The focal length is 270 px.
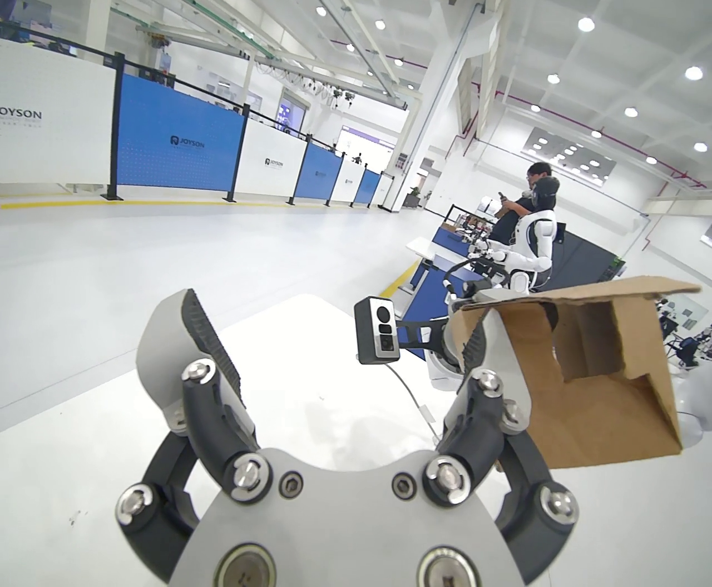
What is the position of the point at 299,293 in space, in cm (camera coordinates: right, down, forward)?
(-38.6, -5.9, 219.3)

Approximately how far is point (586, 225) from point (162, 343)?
7980mm

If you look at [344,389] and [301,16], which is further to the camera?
[301,16]

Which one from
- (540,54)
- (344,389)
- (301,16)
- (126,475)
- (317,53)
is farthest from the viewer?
(317,53)

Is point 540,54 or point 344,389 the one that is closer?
point 344,389

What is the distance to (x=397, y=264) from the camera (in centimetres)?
386.6

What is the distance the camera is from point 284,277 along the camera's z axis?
2315 millimetres

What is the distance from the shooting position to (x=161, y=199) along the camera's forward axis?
2.679m

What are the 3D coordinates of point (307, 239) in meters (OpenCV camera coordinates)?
(-0.491, -0.776, 3.376)

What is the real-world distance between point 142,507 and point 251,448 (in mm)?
30

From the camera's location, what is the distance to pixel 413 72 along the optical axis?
18.564 feet

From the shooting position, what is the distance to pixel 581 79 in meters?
4.068

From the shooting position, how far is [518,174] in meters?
5.957

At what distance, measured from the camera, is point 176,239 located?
2121 millimetres

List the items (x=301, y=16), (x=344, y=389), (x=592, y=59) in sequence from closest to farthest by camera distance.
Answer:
(x=344, y=389), (x=592, y=59), (x=301, y=16)

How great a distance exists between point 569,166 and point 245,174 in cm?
675.7

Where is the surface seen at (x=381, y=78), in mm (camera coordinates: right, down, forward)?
(721, -4554, 5263)

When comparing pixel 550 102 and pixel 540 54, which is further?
pixel 550 102

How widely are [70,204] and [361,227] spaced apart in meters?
3.912

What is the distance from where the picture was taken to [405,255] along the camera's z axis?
14.394 ft

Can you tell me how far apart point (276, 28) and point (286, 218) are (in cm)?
466.9

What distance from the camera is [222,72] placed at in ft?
15.526

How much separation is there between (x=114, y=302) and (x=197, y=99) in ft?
7.338
